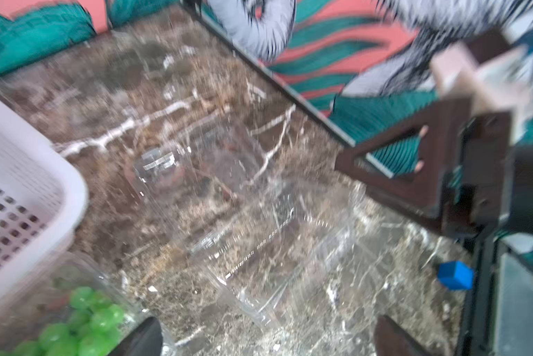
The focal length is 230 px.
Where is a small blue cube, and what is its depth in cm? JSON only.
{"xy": [455, 273], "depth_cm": 36.1}
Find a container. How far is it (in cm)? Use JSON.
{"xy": [68, 302], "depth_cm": 24.0}
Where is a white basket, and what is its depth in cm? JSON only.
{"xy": [10, 190], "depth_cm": 25.4}
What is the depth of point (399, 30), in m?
0.346
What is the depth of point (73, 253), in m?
0.258
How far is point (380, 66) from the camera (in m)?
0.390
